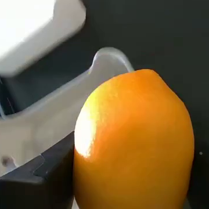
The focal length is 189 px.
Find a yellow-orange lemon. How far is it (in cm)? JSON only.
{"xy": [135, 139], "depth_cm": 6.9}
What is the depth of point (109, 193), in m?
0.069
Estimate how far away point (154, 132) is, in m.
0.069
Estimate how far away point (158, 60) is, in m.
0.245
